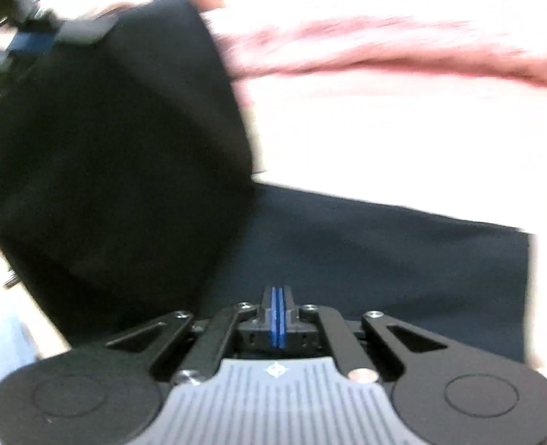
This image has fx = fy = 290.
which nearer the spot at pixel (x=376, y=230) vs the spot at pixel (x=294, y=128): the spot at pixel (x=376, y=230)
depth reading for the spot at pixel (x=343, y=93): 38.1 centimetres
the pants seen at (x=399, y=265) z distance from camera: 17.3 centimetres
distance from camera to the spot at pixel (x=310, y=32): 40.2 centimetres
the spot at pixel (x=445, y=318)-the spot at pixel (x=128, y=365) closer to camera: the spot at pixel (x=128, y=365)
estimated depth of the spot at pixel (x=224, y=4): 150.9 centimetres
